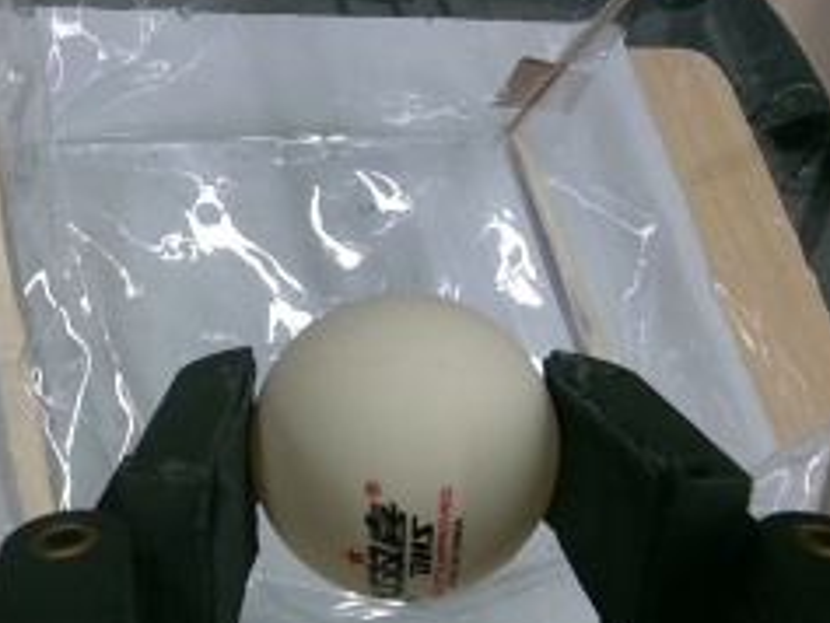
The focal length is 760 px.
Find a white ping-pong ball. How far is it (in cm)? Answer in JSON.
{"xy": [404, 435], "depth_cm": 8.1}
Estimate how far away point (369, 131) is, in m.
0.350
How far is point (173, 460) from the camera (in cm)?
7.4
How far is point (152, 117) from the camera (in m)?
0.317
